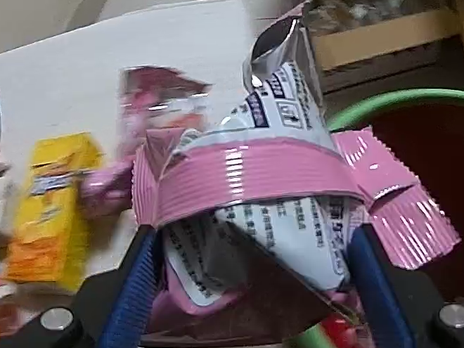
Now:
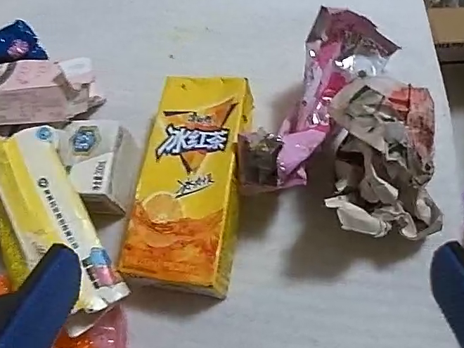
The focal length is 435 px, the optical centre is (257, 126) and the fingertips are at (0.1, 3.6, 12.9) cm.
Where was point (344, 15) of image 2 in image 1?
[147, 70]
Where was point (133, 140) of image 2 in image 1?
[19, 189]
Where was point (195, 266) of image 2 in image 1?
[47, 269]
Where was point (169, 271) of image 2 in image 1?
[33, 274]
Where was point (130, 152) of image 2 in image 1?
[16, 198]
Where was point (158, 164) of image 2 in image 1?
[28, 203]
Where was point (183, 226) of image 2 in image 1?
[40, 243]
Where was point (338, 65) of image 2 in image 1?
[152, 110]
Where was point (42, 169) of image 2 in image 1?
out of view
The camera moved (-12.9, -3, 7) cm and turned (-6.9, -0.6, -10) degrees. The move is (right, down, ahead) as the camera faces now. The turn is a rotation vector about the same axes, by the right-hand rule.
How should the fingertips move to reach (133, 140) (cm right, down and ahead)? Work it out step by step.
In image 1: (19, 189)
Lens distortion: too large to triangulate
Estimated depth ≈ 28.1 cm
Right of the camera ≈ -8.2 cm
Down from the camera ≈ 0.9 cm
From the fingertips = (right, down, depth) − fingertips = (-8.2, 0.9, 28.1) − (0.1, 3.6, 12.9) = (-8.3, -2.7, 15.2) cm
Between the fingers? no
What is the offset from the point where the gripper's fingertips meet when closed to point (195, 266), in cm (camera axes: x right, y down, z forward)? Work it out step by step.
In image 1: (47, 269)
Lens distortion: too large to triangulate
Estimated depth ≈ 21.5 cm
Right of the camera ≈ -3.2 cm
Down from the camera ≈ 7.3 cm
From the fingertips = (right, down, depth) − fingertips = (-3.2, 7.3, 21.5) − (0.1, 3.6, 12.9) = (-3.3, 3.7, 8.6) cm
Between the fingers? no
